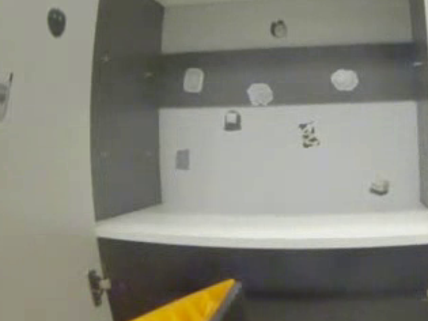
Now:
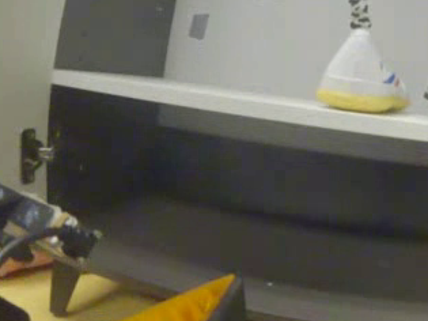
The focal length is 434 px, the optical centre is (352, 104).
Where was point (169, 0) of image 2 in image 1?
[153, 140]
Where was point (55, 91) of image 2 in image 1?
[100, 241]
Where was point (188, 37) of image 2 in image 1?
[175, 169]
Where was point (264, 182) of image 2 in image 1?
[260, 272]
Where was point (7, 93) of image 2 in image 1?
[70, 249]
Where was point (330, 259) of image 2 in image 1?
out of view
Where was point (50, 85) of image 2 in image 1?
[97, 237]
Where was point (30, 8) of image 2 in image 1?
[70, 185]
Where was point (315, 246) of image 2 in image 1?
[310, 315]
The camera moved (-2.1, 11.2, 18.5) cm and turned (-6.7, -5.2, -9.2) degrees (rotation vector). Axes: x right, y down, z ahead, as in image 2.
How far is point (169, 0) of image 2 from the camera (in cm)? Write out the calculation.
Same point in image 1: (153, 140)
Lens distortion: too large to triangulate
Estimated depth ≈ 62.4 cm
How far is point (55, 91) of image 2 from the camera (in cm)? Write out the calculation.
Same point in image 1: (100, 241)
Lens distortion: too large to triangulate
Estimated depth ≈ 38.9 cm
